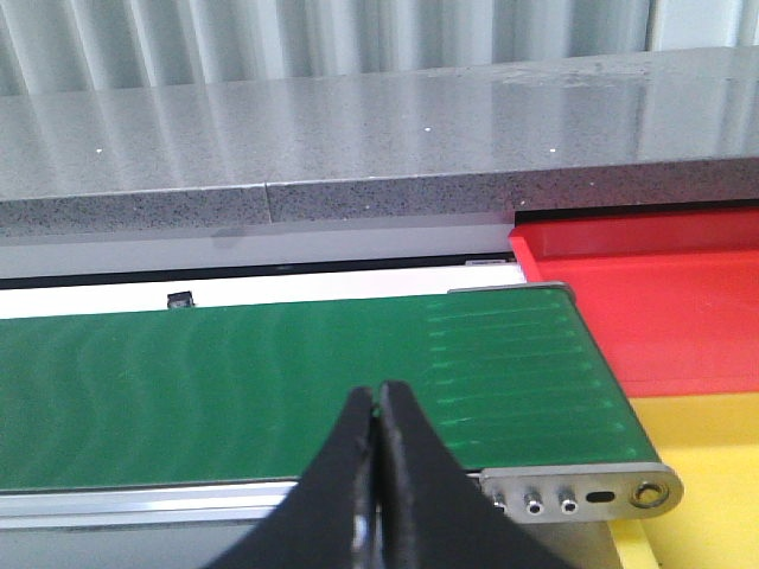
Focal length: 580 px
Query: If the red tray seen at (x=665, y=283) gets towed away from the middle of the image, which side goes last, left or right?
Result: left
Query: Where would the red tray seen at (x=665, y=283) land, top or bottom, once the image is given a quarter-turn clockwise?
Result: bottom
